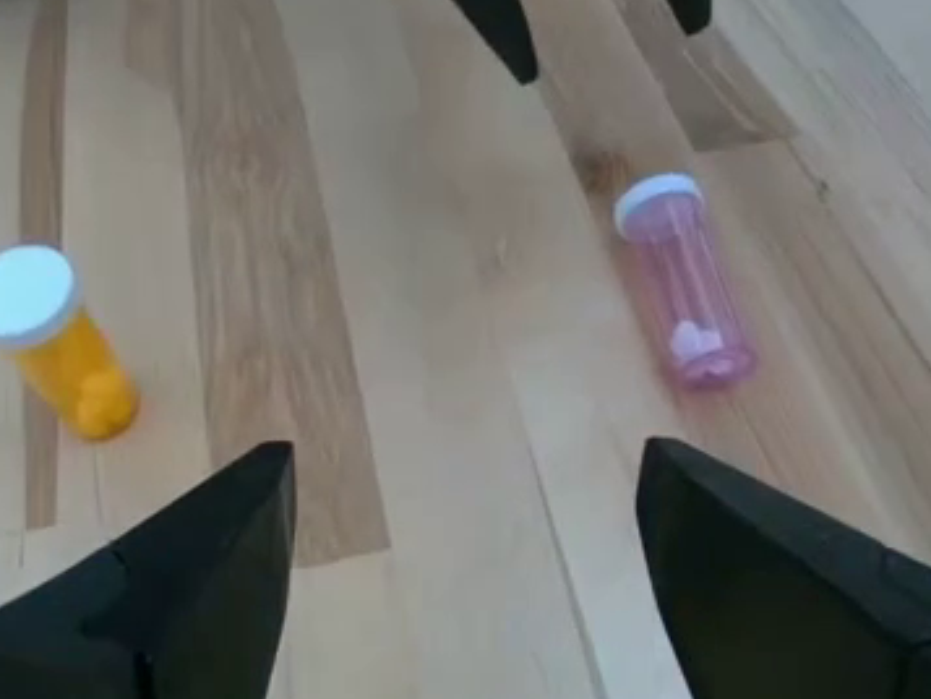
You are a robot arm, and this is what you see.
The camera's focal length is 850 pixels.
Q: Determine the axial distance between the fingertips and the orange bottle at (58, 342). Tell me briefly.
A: Around 0.10 m to go.
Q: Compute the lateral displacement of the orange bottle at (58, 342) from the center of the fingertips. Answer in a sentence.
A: My estimate is 0.09 m to the left.
